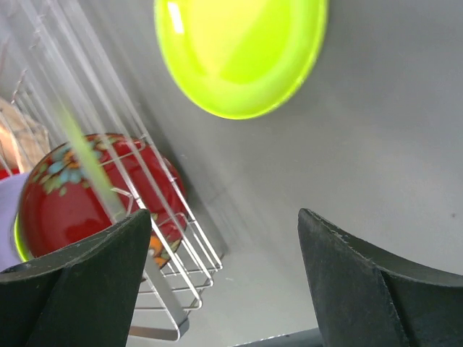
When the red plate near (x=61, y=212) and the rack near (x=55, y=66) are compared, the object closer to the robot's fingertips is the red plate.
The side of the image the rack near (x=55, y=66) must move toward to reach the lime green plate near (x=239, y=56) is the right.
depth from camera, the lime green plate near (x=239, y=56) vs the rack near (x=55, y=66): closer
Vertical direction in the photo, the lime green plate near (x=239, y=56) to the red plate near (x=61, y=212): down.
